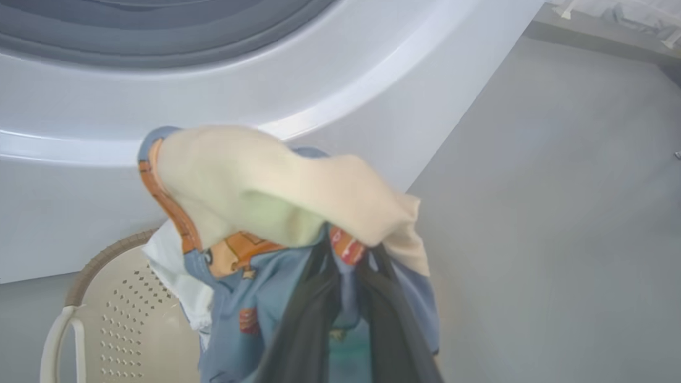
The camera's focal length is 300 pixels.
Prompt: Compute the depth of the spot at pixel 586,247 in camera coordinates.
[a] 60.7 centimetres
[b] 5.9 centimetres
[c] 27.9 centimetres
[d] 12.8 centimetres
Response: [a] 60.7 centimetres

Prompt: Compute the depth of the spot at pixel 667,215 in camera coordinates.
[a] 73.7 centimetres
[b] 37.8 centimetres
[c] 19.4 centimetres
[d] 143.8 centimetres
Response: [a] 73.7 centimetres

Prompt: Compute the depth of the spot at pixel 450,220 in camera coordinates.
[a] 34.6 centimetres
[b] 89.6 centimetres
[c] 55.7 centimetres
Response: [c] 55.7 centimetres

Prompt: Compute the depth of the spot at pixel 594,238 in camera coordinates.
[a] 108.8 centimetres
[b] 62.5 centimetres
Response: [b] 62.5 centimetres

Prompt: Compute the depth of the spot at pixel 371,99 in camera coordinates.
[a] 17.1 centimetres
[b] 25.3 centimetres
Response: [b] 25.3 centimetres

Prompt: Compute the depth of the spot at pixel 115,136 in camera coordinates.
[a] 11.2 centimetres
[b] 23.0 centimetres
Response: [b] 23.0 centimetres

